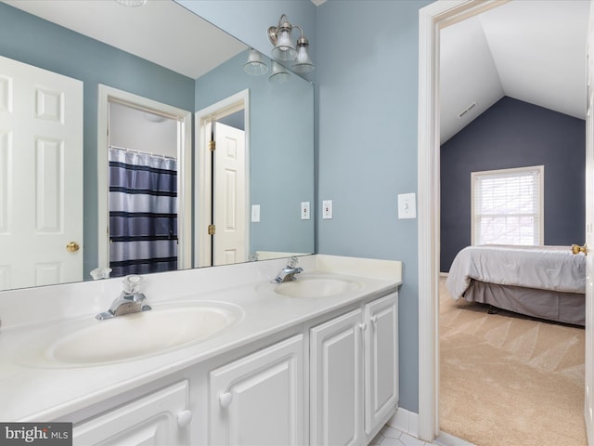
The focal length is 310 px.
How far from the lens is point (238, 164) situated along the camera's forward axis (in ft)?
5.01

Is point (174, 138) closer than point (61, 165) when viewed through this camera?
No

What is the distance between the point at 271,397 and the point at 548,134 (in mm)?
6407

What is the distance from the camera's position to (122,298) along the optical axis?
96 cm

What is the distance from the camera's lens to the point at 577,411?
1.74m

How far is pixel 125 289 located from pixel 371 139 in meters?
1.36

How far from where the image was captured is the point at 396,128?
160cm

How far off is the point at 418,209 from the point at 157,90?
1262mm

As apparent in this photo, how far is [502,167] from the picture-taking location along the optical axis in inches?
222

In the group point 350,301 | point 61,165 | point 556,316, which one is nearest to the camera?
point 61,165

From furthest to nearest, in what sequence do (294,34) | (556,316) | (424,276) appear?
1. (556,316)
2. (294,34)
3. (424,276)

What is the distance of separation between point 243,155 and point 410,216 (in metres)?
0.89

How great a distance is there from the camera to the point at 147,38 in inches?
45.9

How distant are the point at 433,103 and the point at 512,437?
1.69m

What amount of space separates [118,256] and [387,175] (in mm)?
1288

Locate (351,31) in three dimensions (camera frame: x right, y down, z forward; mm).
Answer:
(313, -1105, 1782)

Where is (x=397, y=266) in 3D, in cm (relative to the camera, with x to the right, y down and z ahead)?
(51, 22, 157)

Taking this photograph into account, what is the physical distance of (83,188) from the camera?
1.01 m

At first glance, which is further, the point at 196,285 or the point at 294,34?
the point at 294,34

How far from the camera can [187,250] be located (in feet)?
4.21

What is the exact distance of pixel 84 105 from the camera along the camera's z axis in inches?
40.2

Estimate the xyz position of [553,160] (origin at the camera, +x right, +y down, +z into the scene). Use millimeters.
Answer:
(4255, -1039, 5125)

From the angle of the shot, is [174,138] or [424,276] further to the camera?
[424,276]
